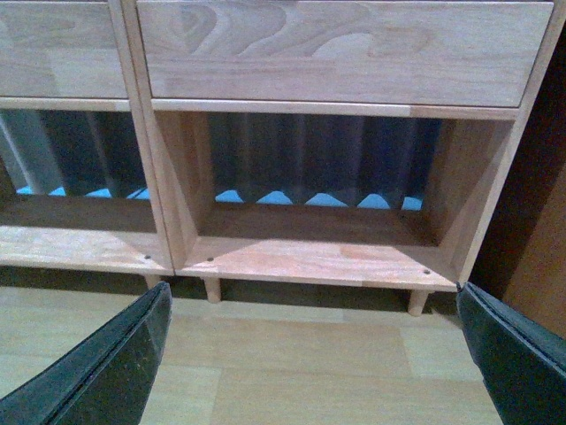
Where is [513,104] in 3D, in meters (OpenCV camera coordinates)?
(0.325, -0.157, 0.492)

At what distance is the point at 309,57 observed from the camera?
47.6cm

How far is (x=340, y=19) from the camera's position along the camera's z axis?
17.64 inches

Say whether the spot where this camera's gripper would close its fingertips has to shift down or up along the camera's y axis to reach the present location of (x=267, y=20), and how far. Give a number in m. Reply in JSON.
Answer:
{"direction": "up", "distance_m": 0.276}

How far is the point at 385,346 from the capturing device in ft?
2.337

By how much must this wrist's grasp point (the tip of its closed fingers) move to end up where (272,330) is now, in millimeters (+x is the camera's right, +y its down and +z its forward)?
(-29, 220, 647)

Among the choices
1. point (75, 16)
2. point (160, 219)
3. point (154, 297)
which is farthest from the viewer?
point (160, 219)

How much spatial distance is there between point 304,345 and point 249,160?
18.74 inches

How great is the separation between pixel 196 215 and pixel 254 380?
0.371 meters

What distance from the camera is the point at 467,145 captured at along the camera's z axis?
64.4 centimetres

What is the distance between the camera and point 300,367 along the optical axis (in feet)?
2.230

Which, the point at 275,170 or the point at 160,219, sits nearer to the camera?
the point at 160,219

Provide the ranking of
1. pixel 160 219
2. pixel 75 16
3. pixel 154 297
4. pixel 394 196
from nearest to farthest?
1. pixel 154 297
2. pixel 75 16
3. pixel 160 219
4. pixel 394 196

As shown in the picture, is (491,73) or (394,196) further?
(394,196)

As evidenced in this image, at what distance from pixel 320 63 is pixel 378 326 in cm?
54.4

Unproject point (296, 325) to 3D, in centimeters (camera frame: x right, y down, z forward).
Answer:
(3.0, 23.5, 75.9)

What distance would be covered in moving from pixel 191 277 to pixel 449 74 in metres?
0.659

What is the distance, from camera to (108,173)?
0.970 m

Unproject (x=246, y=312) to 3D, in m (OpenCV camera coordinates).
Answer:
(-0.081, 0.213, 0.783)

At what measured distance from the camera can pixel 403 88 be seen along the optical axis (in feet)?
1.602

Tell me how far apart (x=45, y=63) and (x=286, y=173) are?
569 millimetres

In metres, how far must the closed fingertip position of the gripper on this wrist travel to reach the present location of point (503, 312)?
0.048

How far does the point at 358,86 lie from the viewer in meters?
0.491

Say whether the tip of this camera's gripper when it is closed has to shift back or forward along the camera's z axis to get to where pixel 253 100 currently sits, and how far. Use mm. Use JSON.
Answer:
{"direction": "forward", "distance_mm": 413}

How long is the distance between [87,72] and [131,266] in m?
0.399

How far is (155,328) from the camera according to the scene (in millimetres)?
90

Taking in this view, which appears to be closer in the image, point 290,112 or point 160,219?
point 290,112
